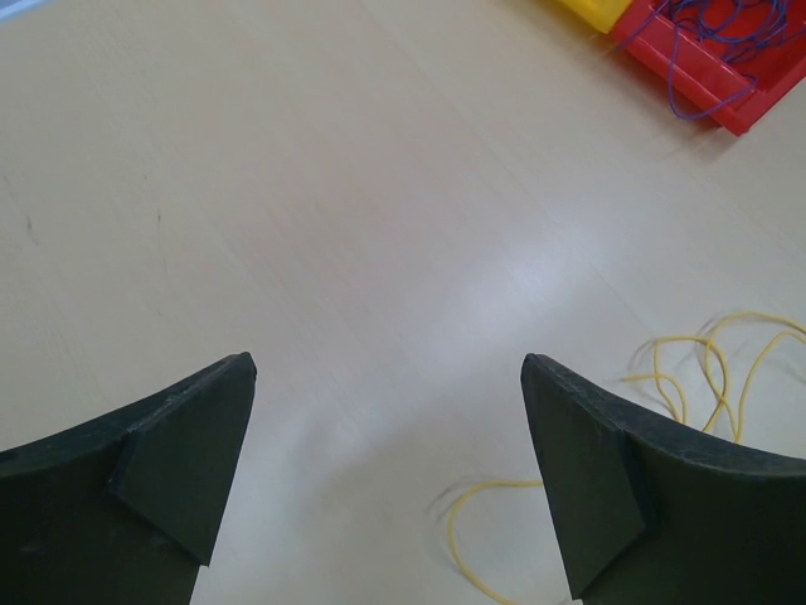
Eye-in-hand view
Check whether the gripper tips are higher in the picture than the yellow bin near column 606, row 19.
No.
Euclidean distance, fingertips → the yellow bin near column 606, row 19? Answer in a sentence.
It measures 13.0 inches.
